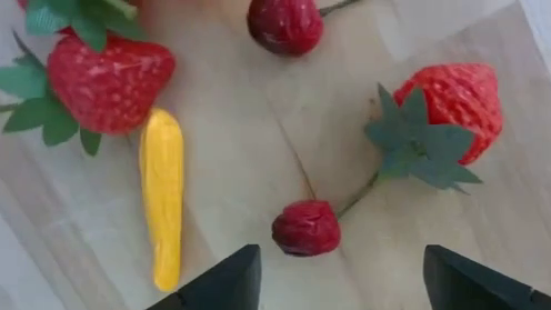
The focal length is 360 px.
- true width of the small dark red berry @ 306,227 (inches): 0.8
- deeper object, the dimpled strawberry @ 443,106 vs the small dark red berry @ 306,227: small dark red berry
- Euclidean distance the small dark red berry @ 306,227 to the dimpled strawberry @ 443,106 (inches): 2.1
